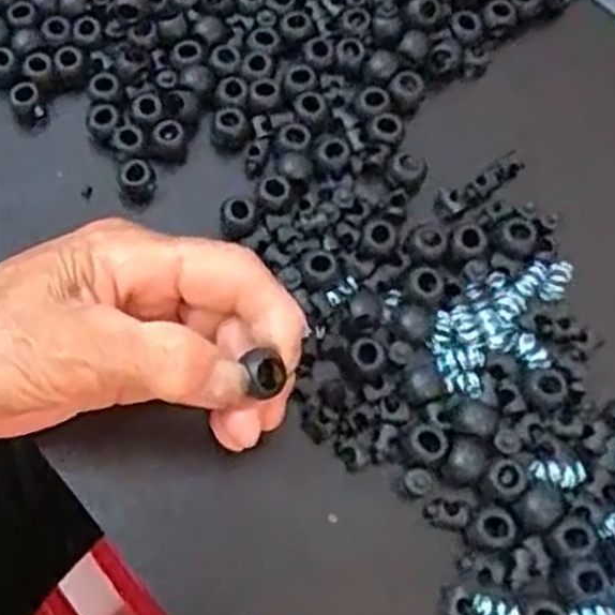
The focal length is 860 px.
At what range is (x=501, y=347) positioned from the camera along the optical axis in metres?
0.33

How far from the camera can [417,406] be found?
1.028 ft

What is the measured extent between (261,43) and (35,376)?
0.595ft

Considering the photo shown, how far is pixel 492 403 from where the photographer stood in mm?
318

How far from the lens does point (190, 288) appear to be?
0.891ft

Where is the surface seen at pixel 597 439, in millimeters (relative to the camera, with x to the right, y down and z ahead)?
(97, 44, 320)

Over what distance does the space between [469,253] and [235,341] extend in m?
0.10

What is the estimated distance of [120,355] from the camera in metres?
0.24

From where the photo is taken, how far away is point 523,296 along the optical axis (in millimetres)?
335

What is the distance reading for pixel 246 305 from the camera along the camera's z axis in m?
0.27

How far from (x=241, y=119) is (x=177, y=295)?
0.10 m

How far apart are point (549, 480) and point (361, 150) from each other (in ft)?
0.45

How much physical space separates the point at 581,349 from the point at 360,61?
14.0 centimetres

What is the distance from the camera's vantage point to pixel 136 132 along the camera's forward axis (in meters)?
0.33

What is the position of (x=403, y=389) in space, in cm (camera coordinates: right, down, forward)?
(3.2, 2.8, 31.4)

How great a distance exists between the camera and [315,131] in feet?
1.13

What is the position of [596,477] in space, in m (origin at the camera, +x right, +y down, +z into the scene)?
(0.095, 0.056, 0.315)
